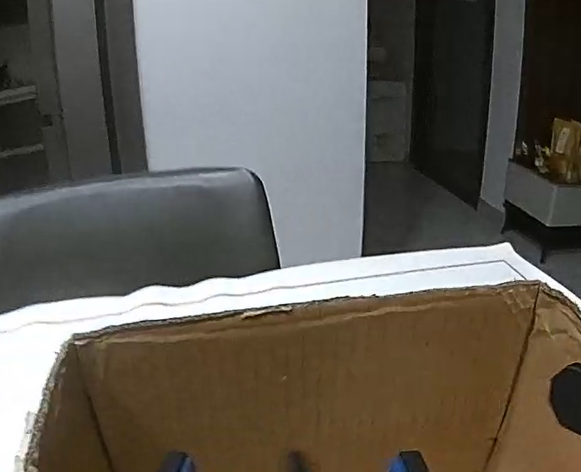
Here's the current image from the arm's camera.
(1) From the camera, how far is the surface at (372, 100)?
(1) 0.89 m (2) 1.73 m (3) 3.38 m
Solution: 3
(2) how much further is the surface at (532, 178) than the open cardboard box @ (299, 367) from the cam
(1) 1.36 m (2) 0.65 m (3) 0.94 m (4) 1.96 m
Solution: 4
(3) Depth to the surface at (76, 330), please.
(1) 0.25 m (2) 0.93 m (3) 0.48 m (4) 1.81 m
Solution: 3
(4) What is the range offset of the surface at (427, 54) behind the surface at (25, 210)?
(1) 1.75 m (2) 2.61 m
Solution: 2
